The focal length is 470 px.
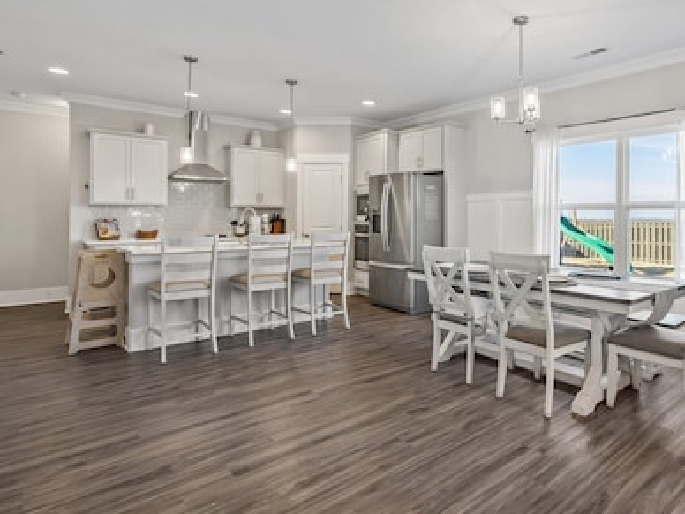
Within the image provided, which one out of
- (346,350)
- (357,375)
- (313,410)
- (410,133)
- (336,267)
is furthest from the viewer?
(410,133)

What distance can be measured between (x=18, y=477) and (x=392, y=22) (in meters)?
3.46

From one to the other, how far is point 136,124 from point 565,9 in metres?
5.72

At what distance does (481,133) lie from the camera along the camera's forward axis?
5.59 meters

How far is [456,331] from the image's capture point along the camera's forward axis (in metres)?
3.52

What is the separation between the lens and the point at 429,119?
6.42m

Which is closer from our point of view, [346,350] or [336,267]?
[346,350]

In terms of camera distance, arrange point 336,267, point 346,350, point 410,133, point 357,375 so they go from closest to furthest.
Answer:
point 357,375, point 346,350, point 336,267, point 410,133

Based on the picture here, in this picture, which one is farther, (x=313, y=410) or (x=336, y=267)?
(x=336, y=267)

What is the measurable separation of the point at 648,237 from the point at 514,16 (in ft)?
7.99

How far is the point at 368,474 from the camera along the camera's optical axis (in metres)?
2.29

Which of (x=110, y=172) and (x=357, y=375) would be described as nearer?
(x=357, y=375)

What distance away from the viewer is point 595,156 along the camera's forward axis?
436 centimetres

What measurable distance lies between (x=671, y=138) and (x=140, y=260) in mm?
4930

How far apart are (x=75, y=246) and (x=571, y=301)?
5998mm

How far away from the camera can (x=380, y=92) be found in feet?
18.2

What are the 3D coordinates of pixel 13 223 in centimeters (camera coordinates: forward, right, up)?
(710, -429, 51)

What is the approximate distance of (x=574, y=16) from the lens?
3076 mm

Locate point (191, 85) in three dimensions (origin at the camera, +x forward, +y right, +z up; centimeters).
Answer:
(562, -169, 201)

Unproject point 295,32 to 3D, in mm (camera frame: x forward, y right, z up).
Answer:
(3777, -359, 1843)

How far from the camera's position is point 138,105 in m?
6.65

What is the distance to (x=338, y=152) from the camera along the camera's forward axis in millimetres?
7177

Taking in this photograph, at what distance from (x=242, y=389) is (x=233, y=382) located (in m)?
0.18
